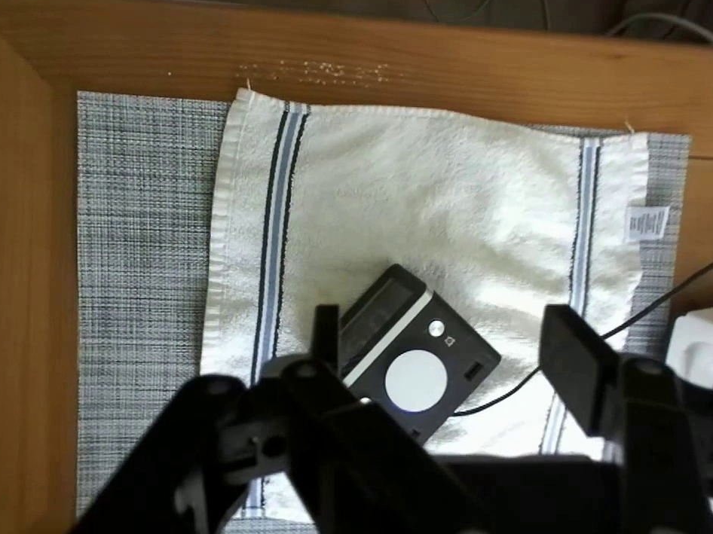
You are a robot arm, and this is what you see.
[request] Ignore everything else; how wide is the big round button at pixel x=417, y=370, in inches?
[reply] About 1.6 in.
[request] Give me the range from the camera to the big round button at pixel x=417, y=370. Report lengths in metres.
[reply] Roughly 0.350 m from the viewpoint.
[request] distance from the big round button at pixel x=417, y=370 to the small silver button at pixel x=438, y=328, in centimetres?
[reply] The distance is about 3.0 cm.
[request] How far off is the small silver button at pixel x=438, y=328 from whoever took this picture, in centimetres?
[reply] 34.9 cm.
